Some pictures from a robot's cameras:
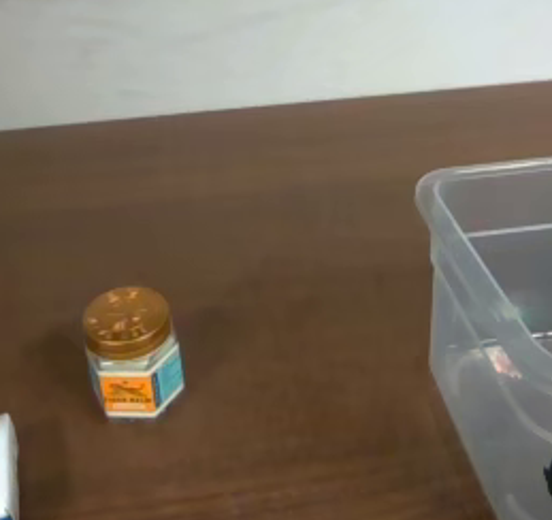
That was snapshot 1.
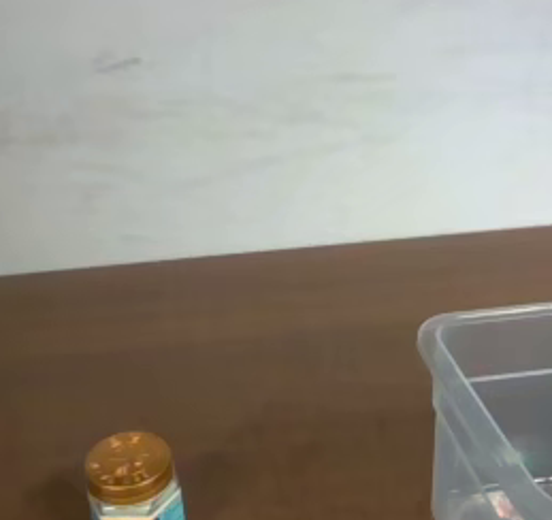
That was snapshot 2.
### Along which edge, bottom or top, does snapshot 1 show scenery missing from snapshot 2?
Bottom

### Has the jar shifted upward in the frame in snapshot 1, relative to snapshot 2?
Yes

